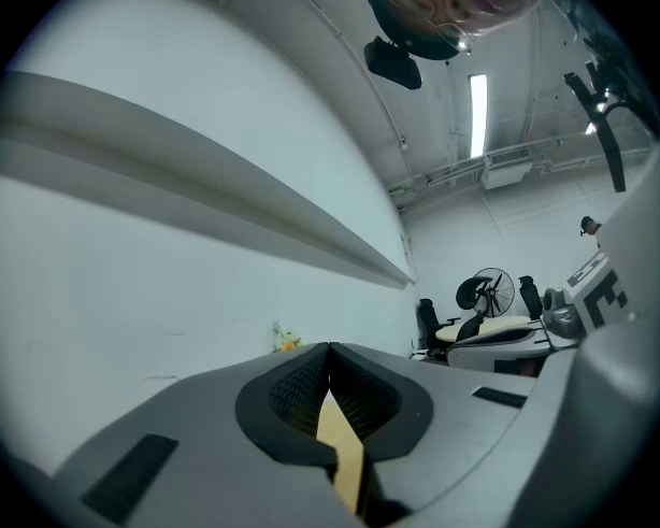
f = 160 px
Query: please estimate depth for the surface at (415,283)
In m, please. Roughly is fine.
Result: 3.14 m
Query: Say whether the surface at (436,317) is located less than 5 m from the camera that shot this. Answer yes or no.
Result: Yes
Query: Is distance camera to the surface at (292,129) smaller than 0.2 m? Answer yes or no.
Result: No
Query: From this vantage point, how far off is the surface at (217,215), in m? Roughly is fine.
Result: 0.42 m
Query: Distance of the surface at (242,130) from the lens, in m? Roughly is fine.
Result: 0.35 m
Query: The surface at (457,320) is how far from the camera, in m? Roughly is fine.
Result: 2.57 m
